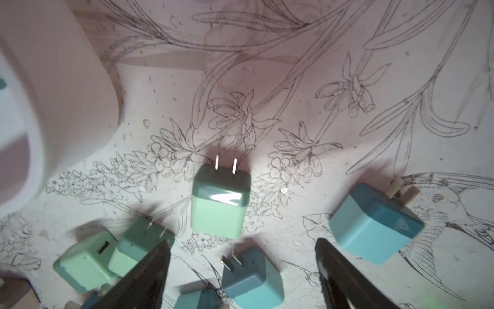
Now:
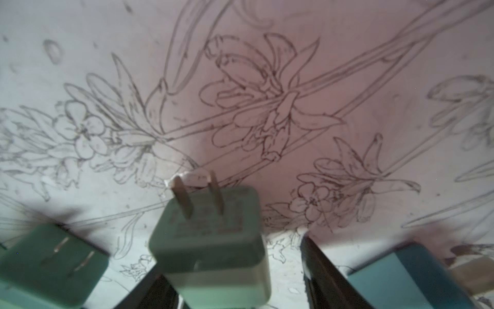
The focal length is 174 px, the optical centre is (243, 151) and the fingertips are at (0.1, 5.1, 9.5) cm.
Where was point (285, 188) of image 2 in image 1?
[264, 164]
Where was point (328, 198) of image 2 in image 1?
[290, 164]
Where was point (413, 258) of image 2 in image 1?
[357, 192]
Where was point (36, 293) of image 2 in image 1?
[144, 249]
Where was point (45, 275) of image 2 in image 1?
[146, 240]
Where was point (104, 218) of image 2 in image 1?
[170, 207]
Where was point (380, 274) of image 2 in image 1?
[343, 210]
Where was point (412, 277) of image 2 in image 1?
[357, 203]
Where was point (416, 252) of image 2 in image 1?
[359, 188]
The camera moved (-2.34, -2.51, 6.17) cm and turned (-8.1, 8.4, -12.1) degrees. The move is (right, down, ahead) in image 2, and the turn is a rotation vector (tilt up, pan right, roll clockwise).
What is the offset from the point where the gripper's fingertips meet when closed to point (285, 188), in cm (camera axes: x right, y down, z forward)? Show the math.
In image 1: (264, 164)
Lens distortion: small
Without the rotation = (264, 164) rotated by (8.1, -8.4, 12.1) degrees = (238, 141)
Shift in x = 238 − 285 = -47 px
Pixels from centre = 238 − 243 = -5 px
Depth = (focal length × move right − pixels from centre × move ahead) / shift = (174 × (-2.34) − (-5) × 6.17) / (-47) = (-407.16 − (-30.85)) / (-47) = -376.31 / (-47) = 8.0 cm
Right of the camera = (x − centre x) × depth / focal length = (285 − 243) × 8.0 / 174 = 1.9 cm
Down from the camera = (y − centre y) × depth / focal length = (188 − 151) × 8.0 / 174 = 1.7 cm
Offset = (right, down, depth) − fingertips = (1.9, 1.7, 8.0) − (0.1, 5.1, 9.5) = (1.8, -3.4, -1.5) cm
Between the fingers? no
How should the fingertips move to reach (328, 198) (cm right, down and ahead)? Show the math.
In image 1: (290, 164)
Lens distortion: small
Without the rotation = (290, 164) rotated by (8.1, -8.4, 12.1) degrees = (262, 146)
Shift in x = 262 − 328 = -66 px
Pixels from centre = 262 − 243 = 19 px
Depth = (focal length × move right − pixels from centre × move ahead) / shift = (174 × (-2.34) − 19 × 6.17) / (-66) = (-407.16 − 117.23) / (-66) = -524.39 / (-66) = 7.9 cm
Right of the camera = (x − centre x) × depth / focal length = (328 − 243) × 7.9 / 174 = 3.9 cm
Down from the camera = (y − centre y) × depth / focal length = (198 − 151) × 7.9 / 174 = 2.1 cm
Offset = (right, down, depth) − fingertips = (3.9, 2.1, 7.9) − (0.1, 5.1, 9.5) = (3.8, -3.0, -1.6) cm
Between the fingers? no
